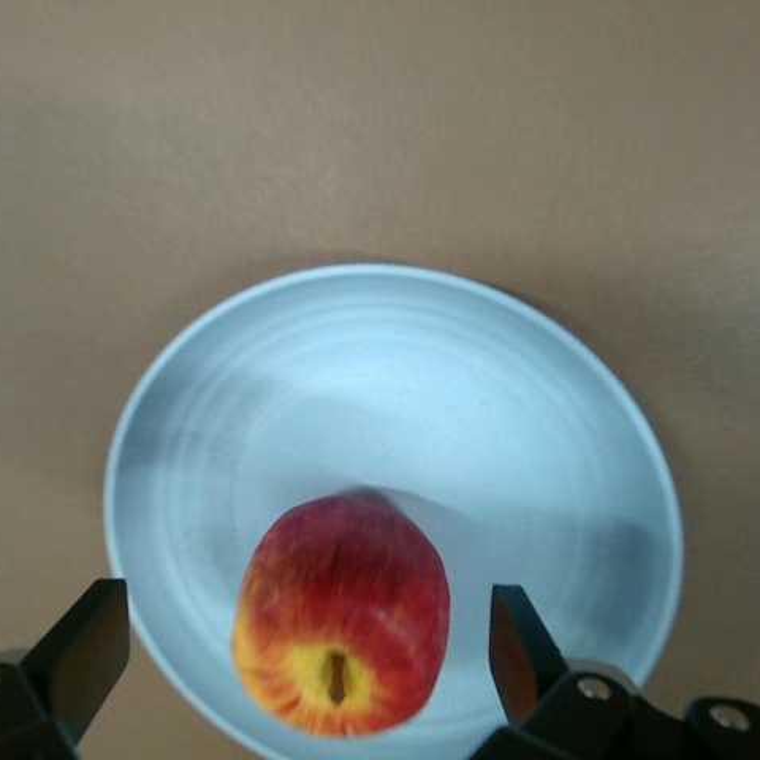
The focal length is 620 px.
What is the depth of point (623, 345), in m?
0.205
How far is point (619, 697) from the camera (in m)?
0.102
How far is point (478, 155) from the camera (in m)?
0.199
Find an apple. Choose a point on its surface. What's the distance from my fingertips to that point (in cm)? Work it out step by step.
Where the fingertips would meet: at (310, 618), depth: about 16.4 cm
Apple: at (341, 616), depth: about 17.3 cm
Ahead = object depth - fingertip depth = 17.3 - 16.4 = 0.9 cm
Right of the fingertips: about 0.8 cm
Down from the fingertips: about 0.3 cm
Distance = sqrt(ahead^2 + right^2 + down^2) = sqrt(0.9^2 + 0.8^2 + 0.3^2) = 1.2 cm
